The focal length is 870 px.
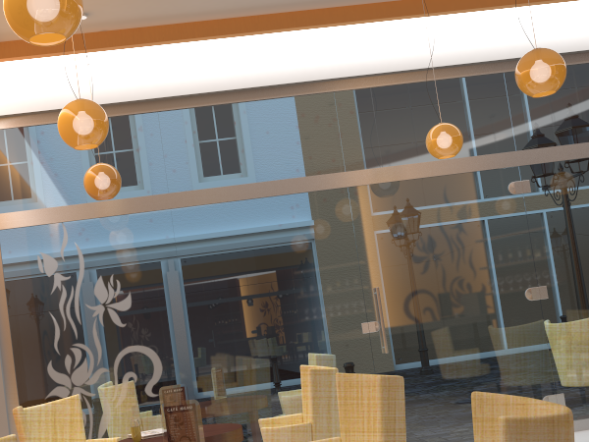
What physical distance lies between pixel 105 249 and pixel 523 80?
3932 millimetres

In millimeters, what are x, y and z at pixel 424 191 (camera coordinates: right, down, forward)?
(1195, -271, 8206)

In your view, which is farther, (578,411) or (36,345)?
(578,411)

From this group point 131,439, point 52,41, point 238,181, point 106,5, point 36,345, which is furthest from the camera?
point 238,181

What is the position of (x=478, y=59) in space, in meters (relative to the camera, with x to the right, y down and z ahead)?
(1.70, -1.49, 8.38)

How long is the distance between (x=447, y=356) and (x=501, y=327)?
576 millimetres

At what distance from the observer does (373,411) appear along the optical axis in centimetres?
460

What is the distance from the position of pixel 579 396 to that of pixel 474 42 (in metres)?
3.41

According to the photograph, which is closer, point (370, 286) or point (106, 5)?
point (106, 5)

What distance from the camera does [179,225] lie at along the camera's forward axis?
307 inches

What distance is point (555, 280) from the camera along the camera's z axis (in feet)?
27.2

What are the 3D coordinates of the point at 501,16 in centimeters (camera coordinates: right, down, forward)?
(190, -188, 836)

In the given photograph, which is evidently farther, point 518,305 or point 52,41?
point 518,305

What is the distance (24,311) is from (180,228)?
5.14 ft

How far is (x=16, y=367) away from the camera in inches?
291

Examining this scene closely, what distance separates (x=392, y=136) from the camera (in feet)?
27.0

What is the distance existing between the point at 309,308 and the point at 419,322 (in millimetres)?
1023

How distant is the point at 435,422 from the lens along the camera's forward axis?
26.0 ft

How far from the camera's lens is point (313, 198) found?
8035 mm

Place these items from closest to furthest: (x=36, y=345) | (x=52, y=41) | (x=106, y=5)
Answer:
(x=52, y=41) < (x=106, y=5) < (x=36, y=345)

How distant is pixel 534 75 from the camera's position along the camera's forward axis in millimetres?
5420

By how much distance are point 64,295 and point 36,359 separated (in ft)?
2.02

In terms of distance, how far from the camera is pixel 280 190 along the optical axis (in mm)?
7986
